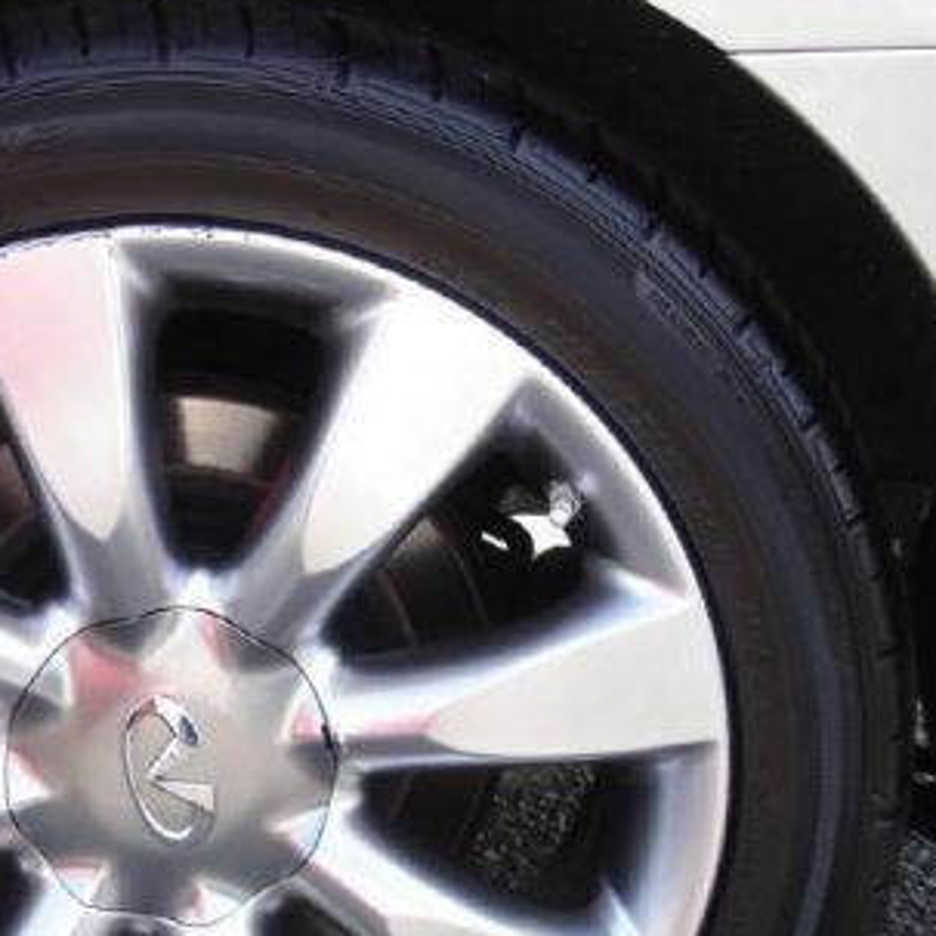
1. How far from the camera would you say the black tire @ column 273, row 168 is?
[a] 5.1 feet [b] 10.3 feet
a
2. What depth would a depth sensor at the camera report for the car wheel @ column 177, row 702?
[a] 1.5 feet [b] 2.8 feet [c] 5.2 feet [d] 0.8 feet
c
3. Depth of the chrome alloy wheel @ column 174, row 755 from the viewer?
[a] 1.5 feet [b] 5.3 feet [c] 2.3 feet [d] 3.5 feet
b
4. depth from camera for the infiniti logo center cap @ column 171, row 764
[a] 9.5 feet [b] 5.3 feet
b
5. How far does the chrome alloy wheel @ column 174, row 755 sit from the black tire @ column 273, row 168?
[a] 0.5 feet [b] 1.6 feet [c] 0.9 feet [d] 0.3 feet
c
